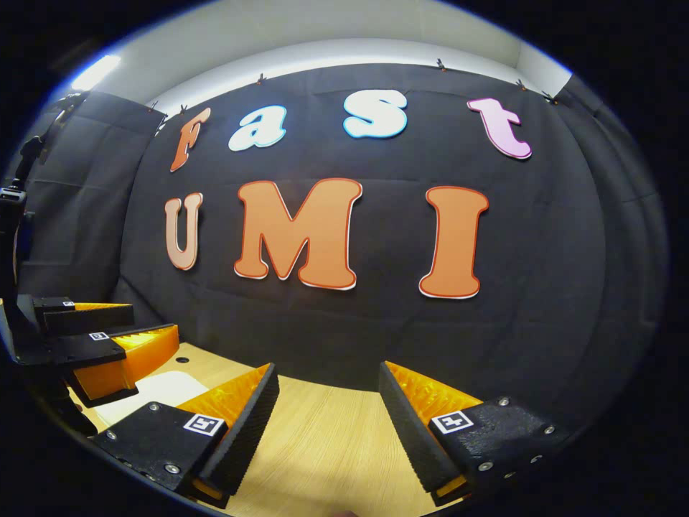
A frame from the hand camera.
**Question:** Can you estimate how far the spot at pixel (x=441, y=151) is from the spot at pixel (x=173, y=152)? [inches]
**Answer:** Straight-line distance, the spot at pixel (x=173, y=152) to the spot at pixel (x=441, y=151): 37.1 inches.

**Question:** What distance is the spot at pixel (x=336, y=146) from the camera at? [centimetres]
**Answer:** The spot at pixel (x=336, y=146) sits 53.3 centimetres from the camera.

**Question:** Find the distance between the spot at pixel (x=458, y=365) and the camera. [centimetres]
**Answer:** The spot at pixel (x=458, y=365) has a depth from the camera of 50.2 centimetres.

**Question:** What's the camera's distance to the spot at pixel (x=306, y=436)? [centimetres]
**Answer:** The spot at pixel (x=306, y=436) sits 38.3 centimetres from the camera.

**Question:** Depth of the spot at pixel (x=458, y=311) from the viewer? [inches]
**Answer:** In camera coordinates, the spot at pixel (x=458, y=311) has a depth of 19.5 inches.

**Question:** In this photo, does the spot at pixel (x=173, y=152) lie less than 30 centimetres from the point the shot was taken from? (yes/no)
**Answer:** No

